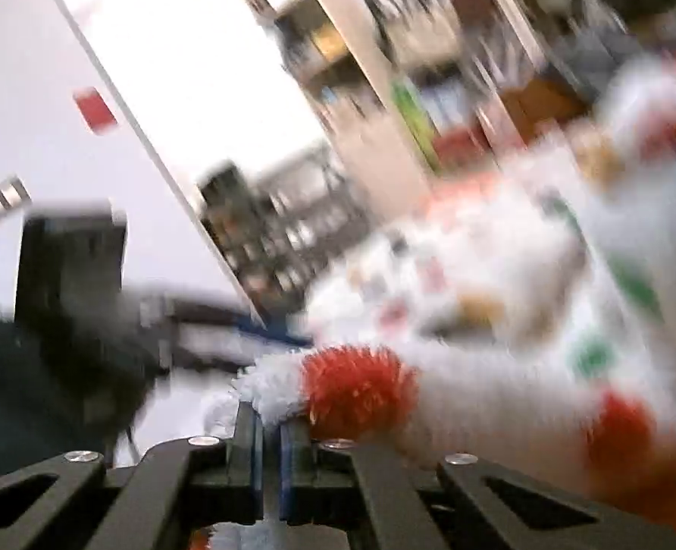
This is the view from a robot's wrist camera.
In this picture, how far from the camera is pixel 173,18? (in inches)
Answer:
119.0 in from the camera.
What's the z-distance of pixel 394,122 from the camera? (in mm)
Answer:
It's 2848 mm away.
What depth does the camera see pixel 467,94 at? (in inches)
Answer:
That's 106.0 in.
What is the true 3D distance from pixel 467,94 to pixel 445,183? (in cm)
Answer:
47.5 cm or so.
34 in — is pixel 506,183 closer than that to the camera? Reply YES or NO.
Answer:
YES
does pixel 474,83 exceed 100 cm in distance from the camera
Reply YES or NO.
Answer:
YES
